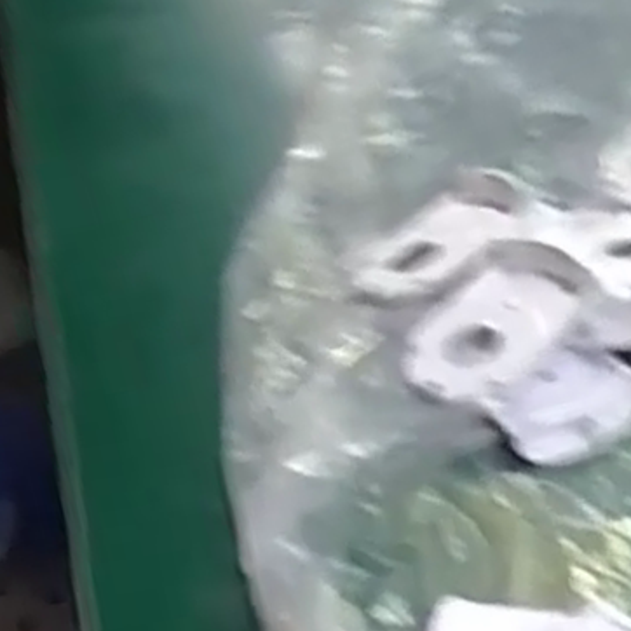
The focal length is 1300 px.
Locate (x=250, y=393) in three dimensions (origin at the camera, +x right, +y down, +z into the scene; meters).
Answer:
(-0.027, 0.033, 0.540)

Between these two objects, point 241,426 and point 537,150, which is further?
point 537,150

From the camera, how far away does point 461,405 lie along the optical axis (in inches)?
20.19

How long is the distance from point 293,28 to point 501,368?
30.8 centimetres

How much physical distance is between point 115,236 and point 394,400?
175 millimetres

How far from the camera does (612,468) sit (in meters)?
0.514

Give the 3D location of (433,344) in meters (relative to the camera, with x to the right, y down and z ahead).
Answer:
(0.049, 0.012, 0.544)

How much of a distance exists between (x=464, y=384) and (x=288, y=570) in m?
0.117

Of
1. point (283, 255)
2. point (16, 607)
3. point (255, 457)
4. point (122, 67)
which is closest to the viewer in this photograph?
point (255, 457)

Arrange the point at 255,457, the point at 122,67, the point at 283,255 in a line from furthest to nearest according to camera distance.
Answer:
the point at 122,67 → the point at 283,255 → the point at 255,457

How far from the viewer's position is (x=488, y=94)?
0.644 metres

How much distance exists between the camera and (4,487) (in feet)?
3.210

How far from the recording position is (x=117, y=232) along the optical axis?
619 mm

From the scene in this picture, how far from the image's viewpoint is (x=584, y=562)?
1.590 feet

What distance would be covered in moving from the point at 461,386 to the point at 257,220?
130 millimetres

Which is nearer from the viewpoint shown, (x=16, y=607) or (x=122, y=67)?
(x=122, y=67)

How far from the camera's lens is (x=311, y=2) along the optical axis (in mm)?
769

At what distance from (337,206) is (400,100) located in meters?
0.057

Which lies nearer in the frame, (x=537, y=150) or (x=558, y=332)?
(x=558, y=332)

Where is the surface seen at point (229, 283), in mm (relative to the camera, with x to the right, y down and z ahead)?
(-37, -14, 561)

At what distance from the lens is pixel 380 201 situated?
0.626m

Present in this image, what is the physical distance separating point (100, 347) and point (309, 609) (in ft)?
0.637

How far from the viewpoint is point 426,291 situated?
0.563 meters
